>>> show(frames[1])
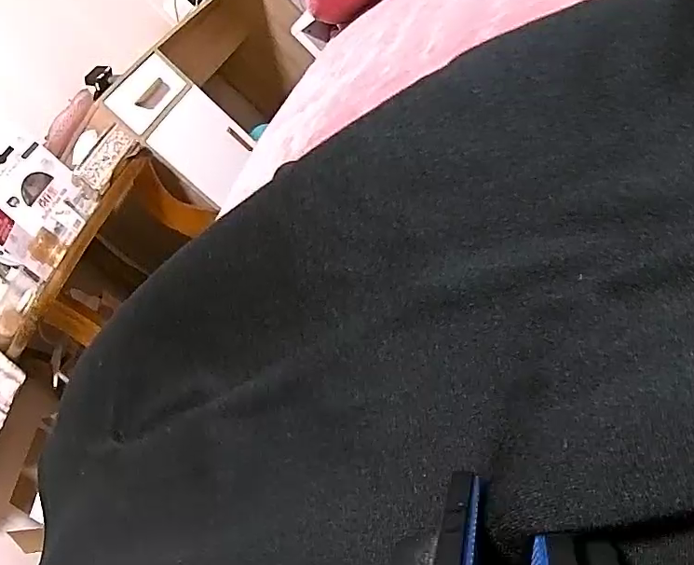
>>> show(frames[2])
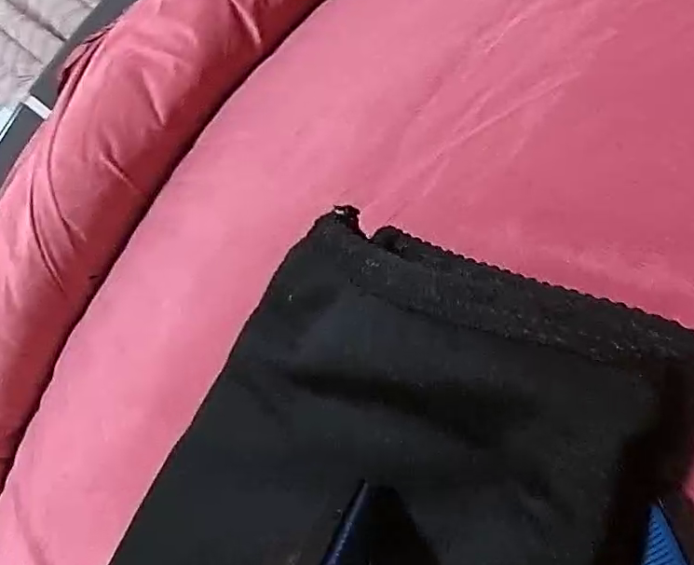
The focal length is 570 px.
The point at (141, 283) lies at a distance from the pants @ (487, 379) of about 438 millimeters.
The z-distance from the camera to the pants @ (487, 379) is 124 millimeters.
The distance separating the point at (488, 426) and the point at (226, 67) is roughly 643 millimeters.
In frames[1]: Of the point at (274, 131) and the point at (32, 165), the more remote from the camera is the point at (32, 165).
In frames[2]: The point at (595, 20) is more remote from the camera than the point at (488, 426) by 102 millimeters.
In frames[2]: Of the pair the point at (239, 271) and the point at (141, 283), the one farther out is the point at (141, 283).
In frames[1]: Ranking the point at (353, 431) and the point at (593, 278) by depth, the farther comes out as the point at (353, 431).
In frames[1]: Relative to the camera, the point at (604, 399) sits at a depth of 92 millimeters.
